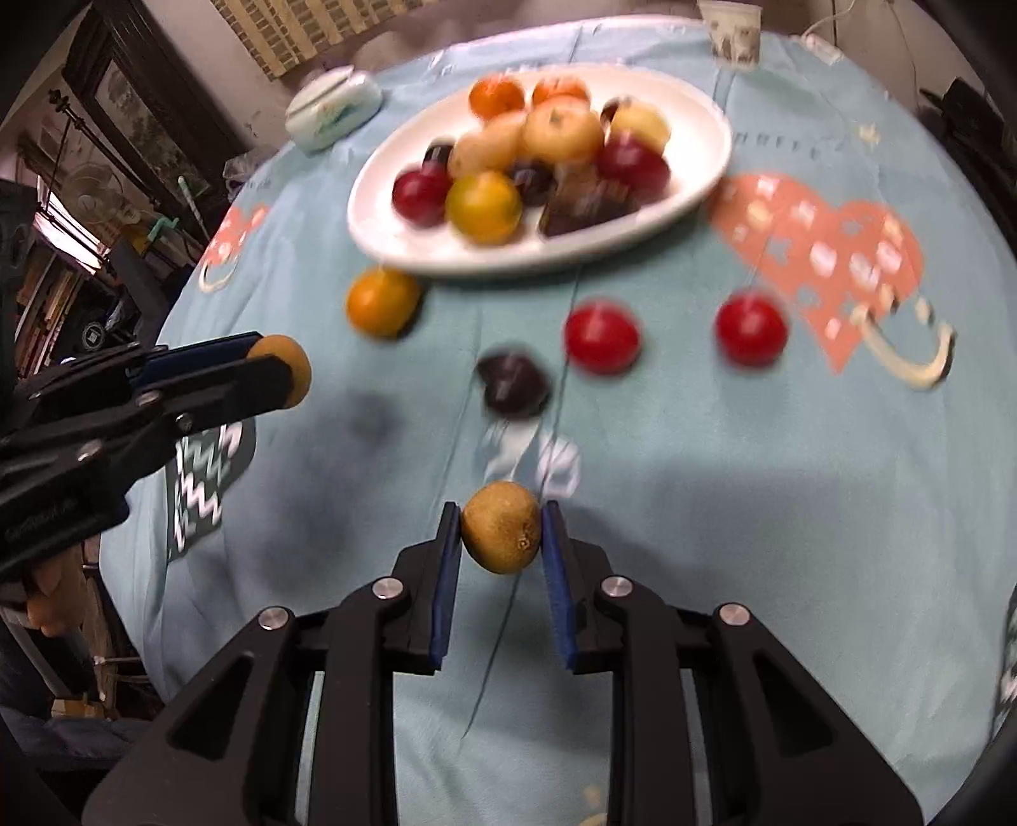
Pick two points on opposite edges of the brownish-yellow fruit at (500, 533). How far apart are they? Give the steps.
Real span ~ 2.9 cm
Edges: (500, 481), (500, 573)
Span in the image = 573 - 481 = 92 px
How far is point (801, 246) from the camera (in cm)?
14.8
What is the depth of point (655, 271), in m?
0.168
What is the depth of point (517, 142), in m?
0.199
